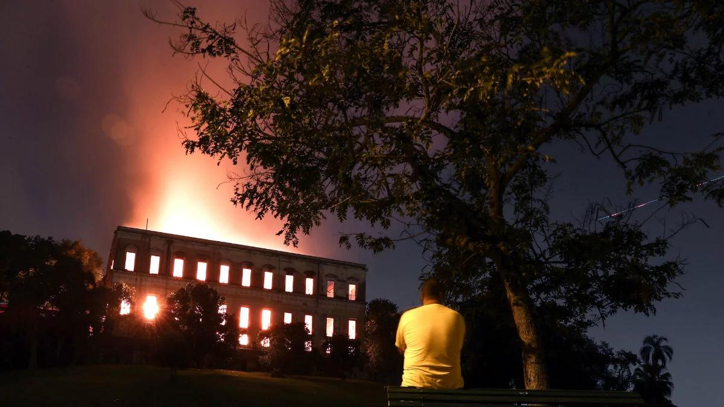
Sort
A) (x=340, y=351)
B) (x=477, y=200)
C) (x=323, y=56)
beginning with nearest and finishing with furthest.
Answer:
(x=323, y=56)
(x=477, y=200)
(x=340, y=351)

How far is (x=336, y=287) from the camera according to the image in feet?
256

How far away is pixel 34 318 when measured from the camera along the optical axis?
44.2 meters

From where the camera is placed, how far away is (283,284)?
75562 millimetres

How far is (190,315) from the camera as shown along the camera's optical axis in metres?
47.5

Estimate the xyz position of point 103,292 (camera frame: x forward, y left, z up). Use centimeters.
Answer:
(4947, 1981, -680)

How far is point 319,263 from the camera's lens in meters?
78.9

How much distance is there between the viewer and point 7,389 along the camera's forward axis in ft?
114

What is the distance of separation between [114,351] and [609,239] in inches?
2052

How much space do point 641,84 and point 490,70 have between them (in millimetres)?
4856

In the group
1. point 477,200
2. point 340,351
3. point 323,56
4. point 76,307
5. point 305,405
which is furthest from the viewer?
point 340,351

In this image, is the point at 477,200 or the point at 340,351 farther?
the point at 340,351

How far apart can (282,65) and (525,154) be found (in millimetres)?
5107

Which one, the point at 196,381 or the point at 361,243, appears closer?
the point at 361,243

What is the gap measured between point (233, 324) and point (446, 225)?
39.7m

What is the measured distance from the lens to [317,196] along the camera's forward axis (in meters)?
15.1

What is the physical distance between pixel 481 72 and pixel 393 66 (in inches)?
107

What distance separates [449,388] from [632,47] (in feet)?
30.3

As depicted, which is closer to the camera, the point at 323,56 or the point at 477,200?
the point at 323,56

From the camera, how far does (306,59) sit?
12523 mm

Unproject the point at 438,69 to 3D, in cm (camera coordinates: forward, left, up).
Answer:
(1336, -158, 277)

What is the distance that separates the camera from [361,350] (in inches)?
2662

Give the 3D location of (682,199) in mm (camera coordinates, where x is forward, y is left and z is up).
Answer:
(13883, -6897, 91)
